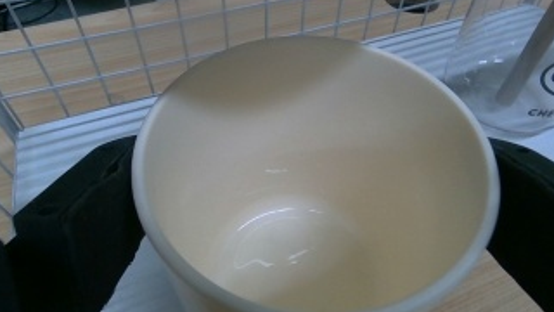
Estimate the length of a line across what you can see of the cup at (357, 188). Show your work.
Physical size ≈ 7.3 cm
Edge pixels: (134, 188), (497, 188)
Size in the image = 497 - 134 = 363 px
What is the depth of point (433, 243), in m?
0.092
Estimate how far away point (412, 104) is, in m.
0.099
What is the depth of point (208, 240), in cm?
12.2
